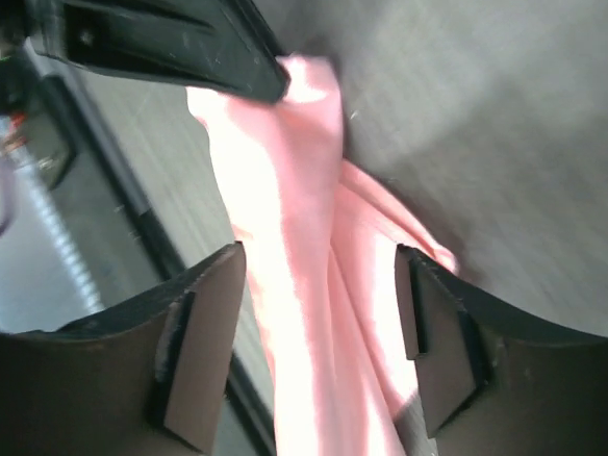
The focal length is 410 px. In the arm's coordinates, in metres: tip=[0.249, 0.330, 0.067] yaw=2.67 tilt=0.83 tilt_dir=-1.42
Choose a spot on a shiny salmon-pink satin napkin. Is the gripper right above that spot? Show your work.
Shiny salmon-pink satin napkin: at (320, 228)
Where the gripper would land: (377, 225)
Error right in the picture ≈ -0.017 m
Error up in the picture ≈ 0.002 m
Picture right, in the arm's axes = (cos(yaw), sin(yaw)) = (cos(2.67), sin(2.67)) = (-0.891, 0.454)
Picture up, in the arm's axes = (-sin(yaw), cos(yaw)) = (-0.454, -0.891)
Move = error right · picture right + error up · picture up = -0.017 · (-0.891, 0.454) + 0.002 · (-0.454, -0.891) = (0.014, -0.010) m
Target = tip + move = (0.249, 0.330) + (0.014, -0.010) = (0.263, 0.320) m
Distance to move = √(0.014² + (-0.010)²) = 0.017 m
Lined up (within 0.02 m)? 0.017 < 0.02, so yes
